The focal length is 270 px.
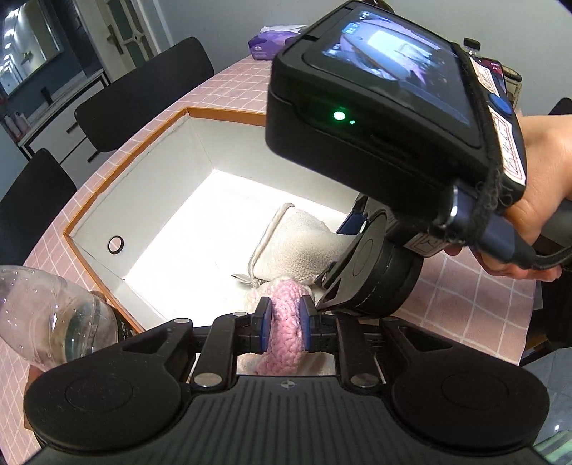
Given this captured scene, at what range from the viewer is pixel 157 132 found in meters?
0.279

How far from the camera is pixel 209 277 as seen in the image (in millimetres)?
286

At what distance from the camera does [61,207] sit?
18.28 inches

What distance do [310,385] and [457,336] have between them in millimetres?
221

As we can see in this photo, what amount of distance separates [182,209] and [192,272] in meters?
0.103

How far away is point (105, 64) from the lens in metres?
1.220

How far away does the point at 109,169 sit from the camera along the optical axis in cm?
46.3

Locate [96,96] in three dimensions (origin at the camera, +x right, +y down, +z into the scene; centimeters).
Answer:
(-49.9, -37.2, 49.4)

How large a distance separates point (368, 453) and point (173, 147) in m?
0.351

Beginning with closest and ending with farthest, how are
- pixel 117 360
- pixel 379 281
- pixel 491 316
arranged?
pixel 117 360 < pixel 379 281 < pixel 491 316

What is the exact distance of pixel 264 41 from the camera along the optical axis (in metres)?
0.602

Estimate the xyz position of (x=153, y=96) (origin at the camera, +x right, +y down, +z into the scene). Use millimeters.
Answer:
(-365, -389, 594)

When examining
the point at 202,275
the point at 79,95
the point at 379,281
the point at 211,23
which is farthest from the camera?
the point at 79,95

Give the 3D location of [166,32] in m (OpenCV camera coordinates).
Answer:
(-0.528, -0.898, 0.825)

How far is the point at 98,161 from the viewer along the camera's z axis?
5.098 feet

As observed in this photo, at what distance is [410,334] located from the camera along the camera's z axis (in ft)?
0.271

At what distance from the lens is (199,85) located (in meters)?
0.625

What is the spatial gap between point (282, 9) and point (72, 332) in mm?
870

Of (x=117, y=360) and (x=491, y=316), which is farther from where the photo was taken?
(x=491, y=316)

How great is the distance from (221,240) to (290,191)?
4.29 inches

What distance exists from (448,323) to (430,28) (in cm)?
63.7

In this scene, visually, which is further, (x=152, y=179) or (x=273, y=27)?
(x=273, y=27)

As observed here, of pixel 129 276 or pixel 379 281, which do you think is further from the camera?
pixel 129 276
